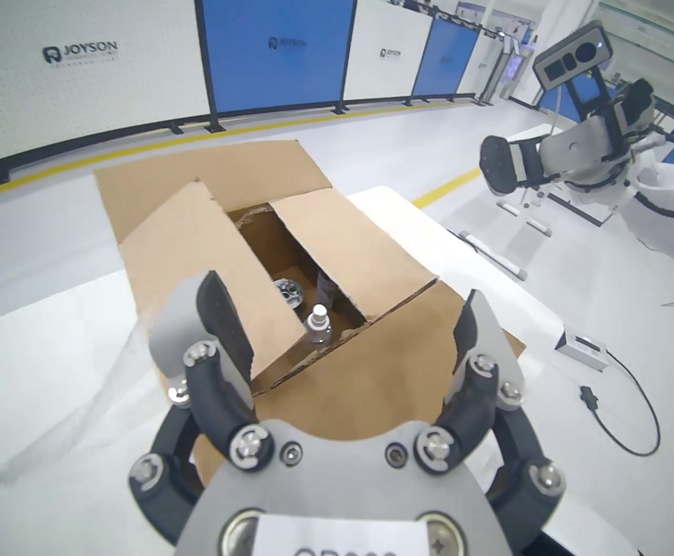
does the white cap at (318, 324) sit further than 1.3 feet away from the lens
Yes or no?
No.
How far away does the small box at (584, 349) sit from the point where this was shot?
Looks like 3.7 feet.
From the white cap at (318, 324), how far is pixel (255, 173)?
~0.8 feet
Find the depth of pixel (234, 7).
About 5.3 feet from the camera.
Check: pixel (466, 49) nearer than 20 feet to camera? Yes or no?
Yes.
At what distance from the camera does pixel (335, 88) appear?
8.4 feet, roughly.
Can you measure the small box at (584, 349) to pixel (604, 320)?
Estimated: 1.5 feet.
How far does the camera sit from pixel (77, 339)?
1.2 feet or so.
